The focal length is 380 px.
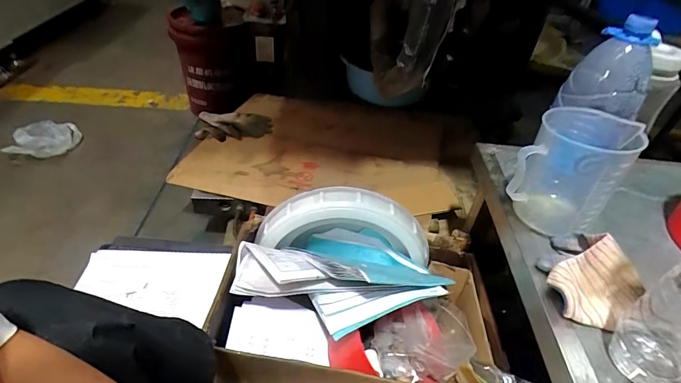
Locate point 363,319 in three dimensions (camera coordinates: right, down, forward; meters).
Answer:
(0.035, 0.192, 0.567)

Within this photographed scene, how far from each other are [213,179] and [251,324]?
43.5 centimetres

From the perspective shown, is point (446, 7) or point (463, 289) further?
point (463, 289)

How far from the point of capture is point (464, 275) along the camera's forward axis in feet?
2.285

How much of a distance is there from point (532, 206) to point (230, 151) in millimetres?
799

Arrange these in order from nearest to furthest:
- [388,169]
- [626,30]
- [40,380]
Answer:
[40,380] < [626,30] < [388,169]

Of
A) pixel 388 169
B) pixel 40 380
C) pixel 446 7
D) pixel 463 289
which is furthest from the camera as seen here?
pixel 388 169

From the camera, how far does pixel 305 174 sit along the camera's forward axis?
973mm

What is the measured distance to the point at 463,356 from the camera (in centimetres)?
56.2

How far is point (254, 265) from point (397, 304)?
0.833ft

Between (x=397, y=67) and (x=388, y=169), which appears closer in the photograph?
(x=397, y=67)

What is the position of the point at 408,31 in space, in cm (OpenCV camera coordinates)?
(12.1, -28.3, 67.1)

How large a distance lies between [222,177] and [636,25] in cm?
82.8

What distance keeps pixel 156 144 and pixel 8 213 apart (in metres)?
0.491

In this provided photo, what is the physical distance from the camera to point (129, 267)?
0.777m

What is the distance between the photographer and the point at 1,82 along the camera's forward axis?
63.69 inches

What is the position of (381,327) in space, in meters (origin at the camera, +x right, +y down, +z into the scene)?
(0.071, 0.235, 0.653)

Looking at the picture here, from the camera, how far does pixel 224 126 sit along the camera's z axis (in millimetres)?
1108

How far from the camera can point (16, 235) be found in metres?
1.189

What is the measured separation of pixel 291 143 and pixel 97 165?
28.05 inches

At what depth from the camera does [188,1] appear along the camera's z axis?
137.8cm

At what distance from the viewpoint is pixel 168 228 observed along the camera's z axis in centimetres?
112.4

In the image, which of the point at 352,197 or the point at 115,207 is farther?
the point at 115,207
